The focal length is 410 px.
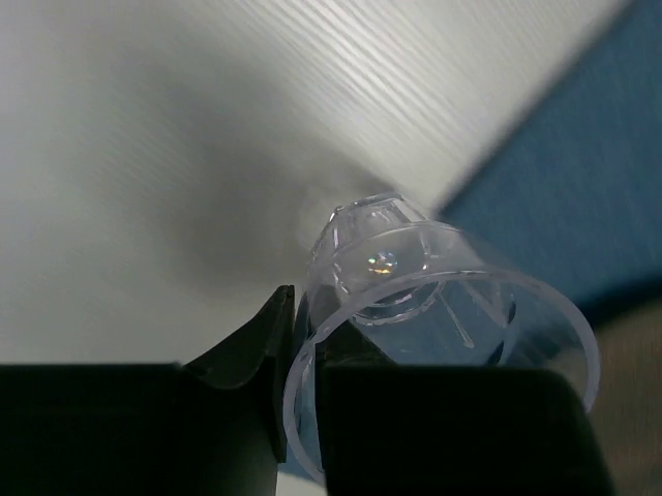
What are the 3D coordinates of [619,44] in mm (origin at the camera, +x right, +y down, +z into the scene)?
(136, -95, 185)

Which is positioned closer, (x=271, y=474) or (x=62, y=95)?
(x=271, y=474)

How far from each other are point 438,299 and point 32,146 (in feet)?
0.71

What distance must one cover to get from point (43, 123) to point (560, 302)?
28.4 cm

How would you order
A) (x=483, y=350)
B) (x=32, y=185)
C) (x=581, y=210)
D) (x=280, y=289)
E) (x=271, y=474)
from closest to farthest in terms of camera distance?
(x=271, y=474) < (x=280, y=289) < (x=32, y=185) < (x=581, y=210) < (x=483, y=350)

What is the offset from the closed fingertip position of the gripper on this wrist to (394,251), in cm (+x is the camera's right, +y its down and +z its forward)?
(4.2, -1.7, 6.0)

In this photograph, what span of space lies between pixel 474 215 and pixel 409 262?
44 millimetres

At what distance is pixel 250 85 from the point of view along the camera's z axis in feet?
0.58

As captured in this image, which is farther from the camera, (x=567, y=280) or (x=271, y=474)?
(x=567, y=280)

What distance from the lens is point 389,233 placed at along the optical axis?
0.686 feet

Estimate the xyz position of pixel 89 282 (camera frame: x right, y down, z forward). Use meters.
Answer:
(-0.123, 0.016, 0.212)

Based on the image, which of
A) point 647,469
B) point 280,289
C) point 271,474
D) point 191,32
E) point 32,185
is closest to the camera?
point 271,474

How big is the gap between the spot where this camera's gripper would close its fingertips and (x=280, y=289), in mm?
12

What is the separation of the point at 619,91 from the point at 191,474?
9.46 inches

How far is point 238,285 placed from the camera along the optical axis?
221 mm

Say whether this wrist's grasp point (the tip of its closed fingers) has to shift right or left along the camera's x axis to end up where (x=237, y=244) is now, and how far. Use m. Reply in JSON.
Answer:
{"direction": "left", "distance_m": 0.039}

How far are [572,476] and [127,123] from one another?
0.20 metres

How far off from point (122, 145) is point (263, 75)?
2.81 inches

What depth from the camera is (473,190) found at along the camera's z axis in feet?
0.69

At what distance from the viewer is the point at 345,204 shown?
0.678ft

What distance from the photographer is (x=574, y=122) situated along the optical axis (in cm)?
19.8

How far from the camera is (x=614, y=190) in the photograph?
217mm

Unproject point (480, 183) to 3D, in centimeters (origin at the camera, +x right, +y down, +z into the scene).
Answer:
(8.1, -3.5, 20.8)

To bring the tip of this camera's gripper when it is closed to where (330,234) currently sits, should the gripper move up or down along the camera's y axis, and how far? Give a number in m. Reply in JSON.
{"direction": "up", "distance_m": 0.026}

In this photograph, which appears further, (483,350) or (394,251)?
(483,350)

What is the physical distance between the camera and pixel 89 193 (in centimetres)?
19.2

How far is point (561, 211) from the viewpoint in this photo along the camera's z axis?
21.9 centimetres
